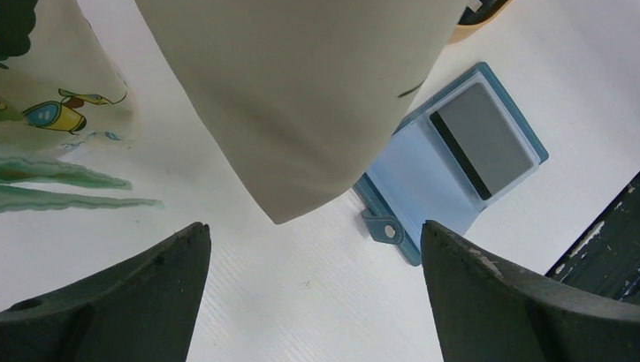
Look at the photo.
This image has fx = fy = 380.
| the point at (569, 145) depth from viewpoint (cm) | 34.3 |
| the point at (205, 335) depth from viewpoint (cm) | 29.1 |
| the point at (152, 274) depth from viewpoint (cm) | 9.5 |
| the point at (231, 324) depth from viewpoint (cm) | 29.4 |
| the point at (486, 127) depth from viewpoint (cm) | 31.7 |
| the point at (554, 325) depth from viewpoint (cm) | 6.4 |
| the point at (125, 336) depth (cm) | 8.2 |
